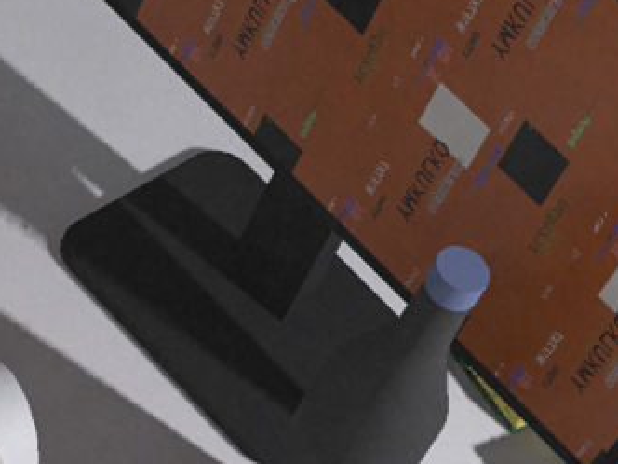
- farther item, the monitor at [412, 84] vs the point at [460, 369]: point at [460, 369]
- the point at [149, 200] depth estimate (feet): 5.0
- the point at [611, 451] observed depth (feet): 4.3
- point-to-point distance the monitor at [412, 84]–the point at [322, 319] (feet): 0.8
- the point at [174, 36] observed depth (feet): 4.7
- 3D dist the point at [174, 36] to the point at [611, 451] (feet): 1.3
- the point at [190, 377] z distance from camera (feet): 4.7
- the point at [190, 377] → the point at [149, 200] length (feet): 0.5
